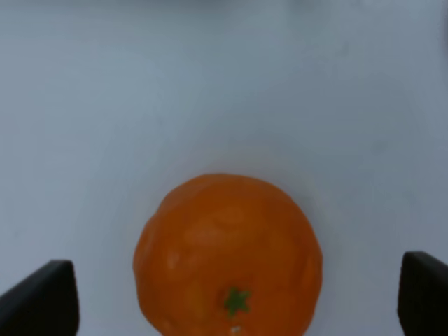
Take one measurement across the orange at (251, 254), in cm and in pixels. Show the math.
Physical size ≈ 6.9 cm
Edges: (134, 254), (321, 254)
Apparent size = 321 - 134 = 187 px
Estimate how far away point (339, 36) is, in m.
0.186
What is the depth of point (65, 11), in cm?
17.9
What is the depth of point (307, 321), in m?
0.152
